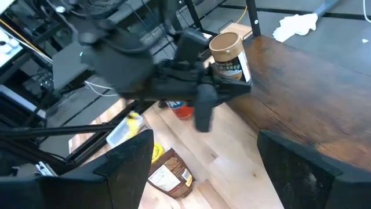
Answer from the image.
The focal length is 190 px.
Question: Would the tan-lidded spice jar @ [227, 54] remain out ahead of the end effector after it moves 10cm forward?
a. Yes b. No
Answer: a

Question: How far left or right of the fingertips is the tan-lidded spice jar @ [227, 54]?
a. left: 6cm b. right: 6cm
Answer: b

